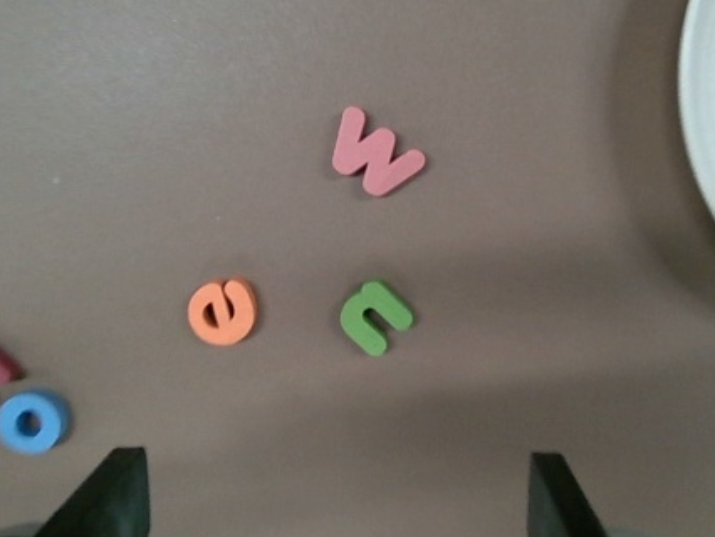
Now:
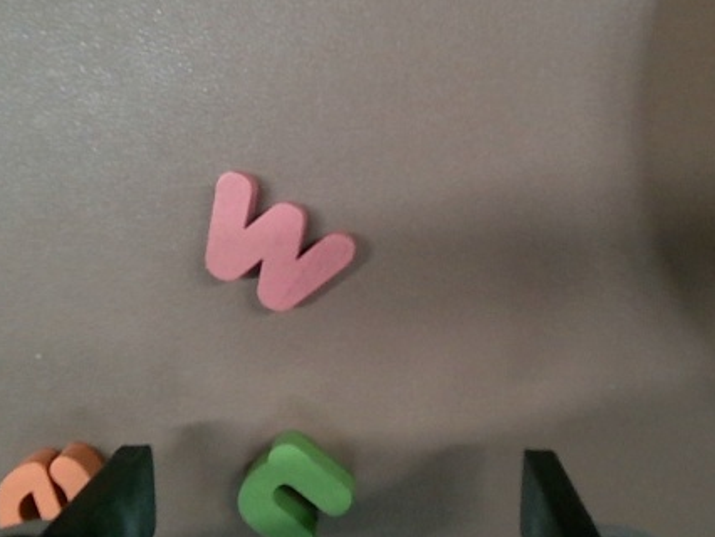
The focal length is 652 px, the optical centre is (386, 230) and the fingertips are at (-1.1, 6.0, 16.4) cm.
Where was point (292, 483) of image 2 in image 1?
[375, 307]
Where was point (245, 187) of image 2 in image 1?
[361, 117]
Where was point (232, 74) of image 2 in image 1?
[354, 44]
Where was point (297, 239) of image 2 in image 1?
[390, 151]
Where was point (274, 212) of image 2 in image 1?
[377, 133]
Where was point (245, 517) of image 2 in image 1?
[343, 326]
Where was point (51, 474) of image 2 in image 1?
[224, 291]
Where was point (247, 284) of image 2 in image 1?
[356, 178]
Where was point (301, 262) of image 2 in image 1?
[391, 166]
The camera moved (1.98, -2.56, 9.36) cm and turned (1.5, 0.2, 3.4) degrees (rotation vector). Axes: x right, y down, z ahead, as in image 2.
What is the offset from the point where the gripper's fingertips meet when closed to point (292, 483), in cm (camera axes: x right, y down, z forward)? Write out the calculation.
Match in image 1: (375, 307)
Lens distortion: small
With the camera's turn undone = (375, 307) rotated by (-1.5, -0.2, -3.4) degrees = (378, 325)
Disparity in y = 325 - 483 = -158 px
Pixels from centre = 325 - 230 = 95 px
Depth = (focal length × move down - pixels from centre × move ahead) / disparity = (652 × (-2.56) - 95 × 9.36) / (-158) = (-1669.12 - 889.2) / (-158) = -2558.32 / (-158) = 16.2 cm
Right of the camera = (x - centre x) × depth / focal length = (292 - 386) × 16.2 / 652 = -2.3 cm
Down from the camera = (y - centre y) × depth / focal length = (483 - 230) × 16.2 / 652 = 6.3 cm
Offset = (right, down, depth) - fingertips = (-2.3, 6.3, 16.2) - (-1.1, 6.0, 16.4) = (-1.2, 0.3, -0.2) cm
Between the fingers? yes
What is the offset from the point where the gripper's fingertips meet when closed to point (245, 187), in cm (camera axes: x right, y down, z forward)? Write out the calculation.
Match in image 1: (361, 117)
Lens distortion: small
With the camera's turn undone = (361, 117) rotated by (-1.5, -0.2, -3.4) degrees = (353, 136)
Disparity in x = 353 - 245 = 108 px
Pixels from centre = 353 - 386 = -33 px
Depth = (focal length × move right - pixels from centre × move ahead) / disparity = (652 × 1.98 - (-33) × 9.36) / 108 = (1290.96 - (-308.88)) / 108 = 1599.84 / 108 = 14.8 cm
Right of the camera = (x - centre x) × depth / focal length = (245 - 386) × 14.8 / 652 = -3.2 cm
Down from the camera = (y - centre y) × depth / focal length = (187 - 230) × 14.8 / 652 = -1.0 cm
Offset = (right, down, depth) - fingertips = (-3.2, -1.0, 14.8) - (-1.1, 6.0, 16.4) = (-2.1, -7.0, -1.6) cm
Between the fingers? no
